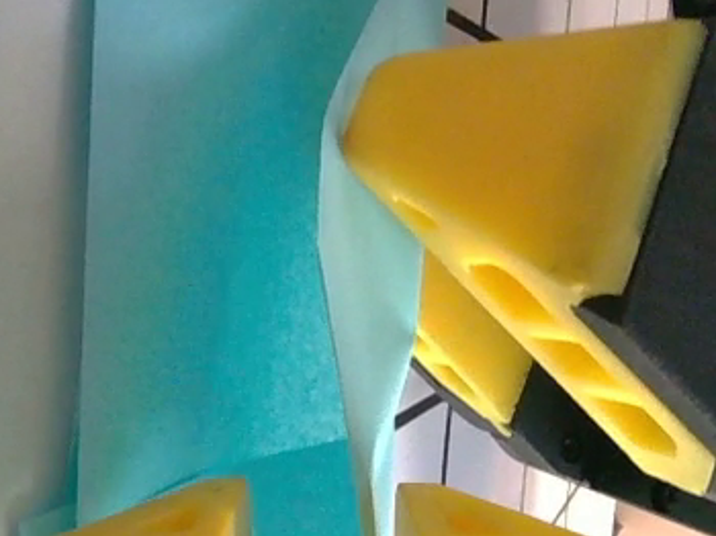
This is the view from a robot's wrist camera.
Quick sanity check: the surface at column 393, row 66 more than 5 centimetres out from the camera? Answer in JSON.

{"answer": true}

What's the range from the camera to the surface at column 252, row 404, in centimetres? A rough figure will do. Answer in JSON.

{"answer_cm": 14}

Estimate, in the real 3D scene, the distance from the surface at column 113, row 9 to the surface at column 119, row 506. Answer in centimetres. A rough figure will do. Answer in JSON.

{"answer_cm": 7}

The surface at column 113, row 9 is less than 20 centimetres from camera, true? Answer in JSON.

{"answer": true}

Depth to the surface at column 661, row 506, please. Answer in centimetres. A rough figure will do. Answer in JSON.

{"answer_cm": 14}

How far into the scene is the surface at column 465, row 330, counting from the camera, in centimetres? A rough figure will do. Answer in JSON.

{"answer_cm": 15}

